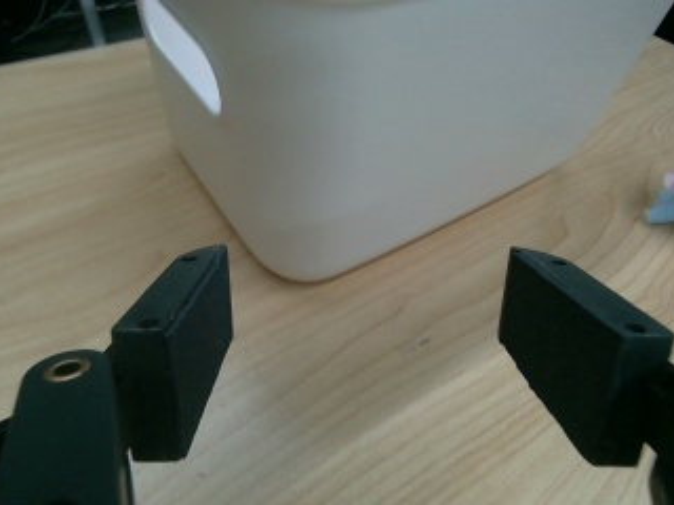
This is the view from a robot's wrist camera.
Of the spot at 213,451 and the spot at 230,253, the shallower in depth is the spot at 213,451.
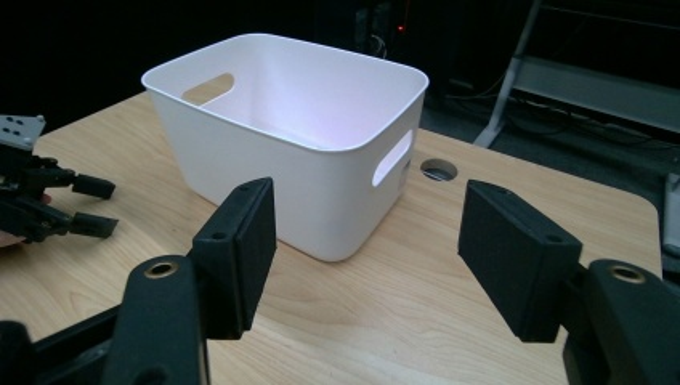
Of the spot at 276,64 and the spot at 209,251, the shallower in depth is the spot at 209,251.
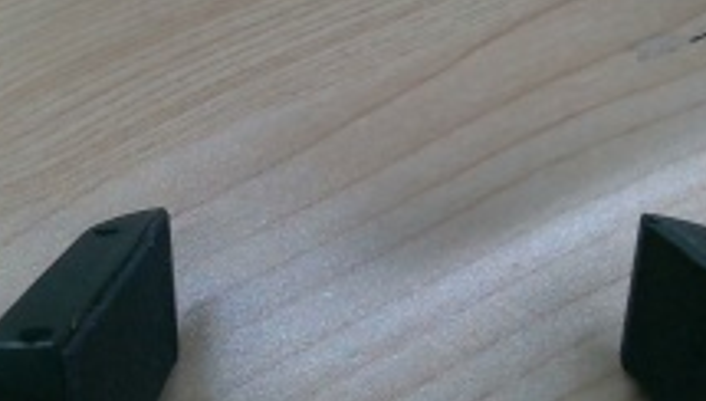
Of the spot at 195,54 and the spot at 694,340, the shallower in depth is the spot at 694,340.
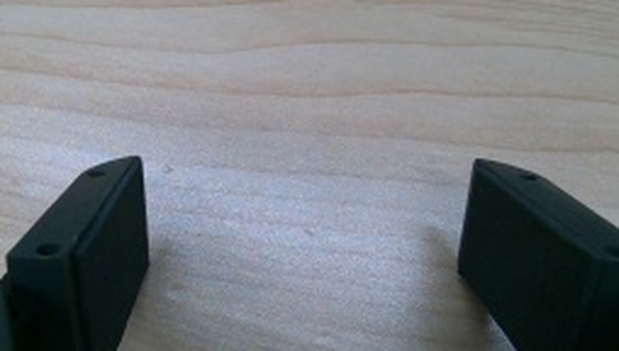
Of the spot at 505,310 and the spot at 166,181, the shallower in depth is the spot at 505,310.
